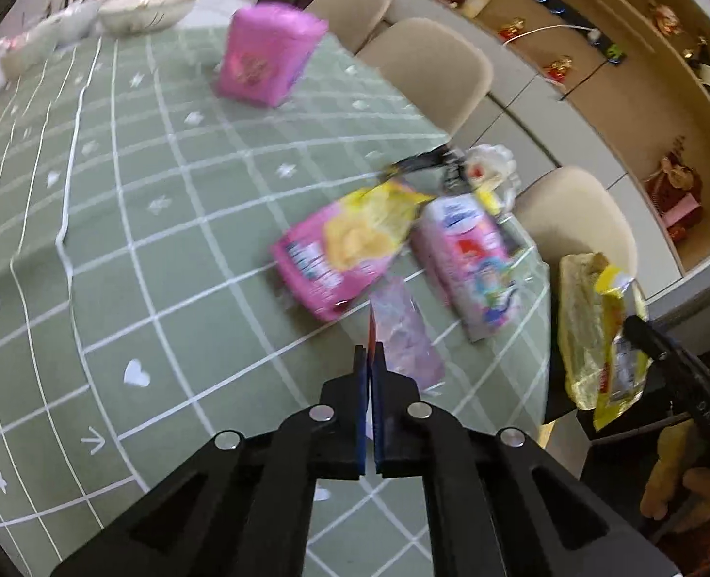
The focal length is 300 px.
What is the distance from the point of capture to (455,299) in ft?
0.726

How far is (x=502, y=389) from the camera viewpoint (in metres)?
0.208

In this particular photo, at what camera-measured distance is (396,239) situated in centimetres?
20.2

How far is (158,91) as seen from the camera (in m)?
0.196

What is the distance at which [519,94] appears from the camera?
70.1 centimetres

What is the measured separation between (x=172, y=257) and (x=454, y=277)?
194 mm

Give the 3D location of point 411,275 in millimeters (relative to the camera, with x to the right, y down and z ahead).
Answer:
(42, -10, 219)

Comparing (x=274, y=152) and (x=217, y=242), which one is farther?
(x=274, y=152)

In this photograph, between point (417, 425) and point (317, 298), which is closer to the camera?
point (417, 425)

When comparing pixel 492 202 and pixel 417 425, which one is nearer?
pixel 417 425

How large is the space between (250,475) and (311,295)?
0.108 meters

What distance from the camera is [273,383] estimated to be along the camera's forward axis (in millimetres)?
146

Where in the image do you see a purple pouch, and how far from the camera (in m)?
[407,332], 0.157 m

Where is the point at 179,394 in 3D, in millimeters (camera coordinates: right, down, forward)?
(-87, 53, 123)

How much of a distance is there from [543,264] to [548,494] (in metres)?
0.354

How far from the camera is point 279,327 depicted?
16.1 cm

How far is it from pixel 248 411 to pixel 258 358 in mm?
29

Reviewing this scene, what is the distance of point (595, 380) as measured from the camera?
0.328m
